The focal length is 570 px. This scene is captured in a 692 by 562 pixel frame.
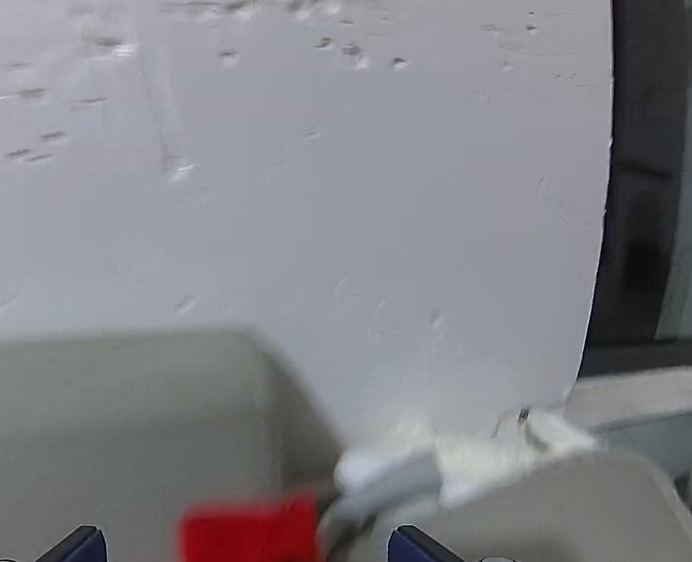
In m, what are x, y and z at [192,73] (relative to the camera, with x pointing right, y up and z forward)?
(-0.097, 0.144, 0.359)

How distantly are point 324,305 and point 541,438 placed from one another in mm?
227

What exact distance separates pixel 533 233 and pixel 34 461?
17.10 inches

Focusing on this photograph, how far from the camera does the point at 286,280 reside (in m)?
0.42

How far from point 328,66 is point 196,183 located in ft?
0.42

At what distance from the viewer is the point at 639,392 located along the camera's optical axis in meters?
0.68

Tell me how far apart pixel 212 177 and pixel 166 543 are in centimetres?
23.9

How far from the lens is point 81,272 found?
358 millimetres

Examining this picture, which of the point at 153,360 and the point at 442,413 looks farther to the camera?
the point at 442,413

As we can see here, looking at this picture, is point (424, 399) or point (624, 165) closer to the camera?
point (424, 399)

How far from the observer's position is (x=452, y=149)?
0.45 meters

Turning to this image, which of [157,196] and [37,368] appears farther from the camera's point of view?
[157,196]

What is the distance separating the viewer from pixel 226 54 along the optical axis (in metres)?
0.36

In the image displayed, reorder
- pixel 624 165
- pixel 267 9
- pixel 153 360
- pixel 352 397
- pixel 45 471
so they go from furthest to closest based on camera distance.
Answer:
pixel 624 165 → pixel 352 397 → pixel 267 9 → pixel 153 360 → pixel 45 471

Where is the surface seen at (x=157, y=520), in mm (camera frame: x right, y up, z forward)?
(-95, -120, 260)

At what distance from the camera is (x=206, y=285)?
0.40m

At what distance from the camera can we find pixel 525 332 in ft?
1.71

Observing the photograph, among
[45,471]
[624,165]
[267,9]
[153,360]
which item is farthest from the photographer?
[624,165]

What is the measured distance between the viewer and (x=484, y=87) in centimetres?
44.3

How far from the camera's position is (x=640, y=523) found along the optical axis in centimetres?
29.5

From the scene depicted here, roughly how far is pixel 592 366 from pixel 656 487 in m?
0.40

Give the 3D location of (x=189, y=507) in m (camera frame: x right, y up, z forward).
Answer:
(-0.079, -0.115, 0.268)

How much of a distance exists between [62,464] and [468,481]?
0.845 ft
